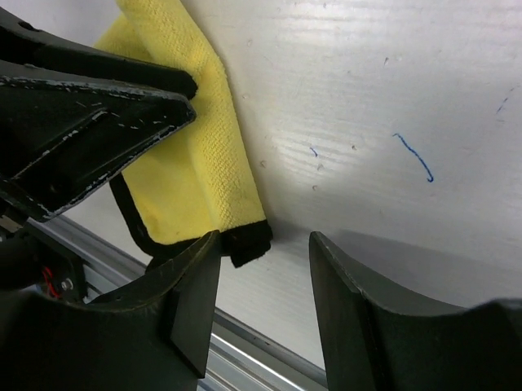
Q1. Centring the blue fleck located at <430, 178> horizontally in the frame: does it need to travel right or left?
A. right B. left
A1. B. left

Q2. Is the blue fleck located at <430, 178> a place that the yellow towel located at <191, 186> reaches by moving closer to the camera or farther from the camera?
A. closer B. farther
A2. A. closer

Q3. Seen from the wrist camera, is moving the yellow towel located at <191, 186> toward the blue fleck located at <430, 178> a move to the right or to the left?
A. right B. left
A3. A. right

